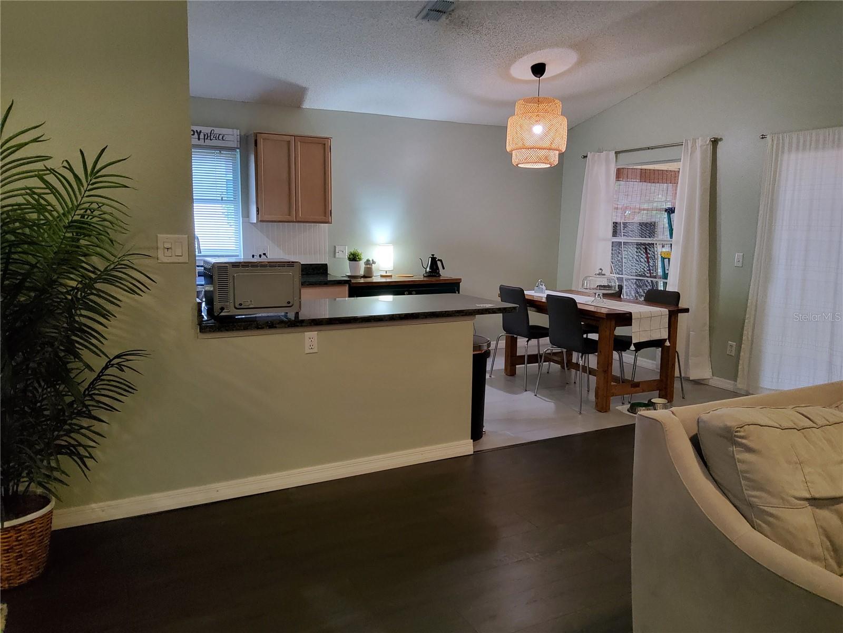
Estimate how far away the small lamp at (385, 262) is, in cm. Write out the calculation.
Endpoints: (385, 244), (385, 276)
True size ~ 31.4 cm
Size in pixels = 276 - 244 = 32 px
Focal length ~ 630 px
Depth = focal length * true size / size in pixels = 630 * 31.4 / 32 = 618.2 cm
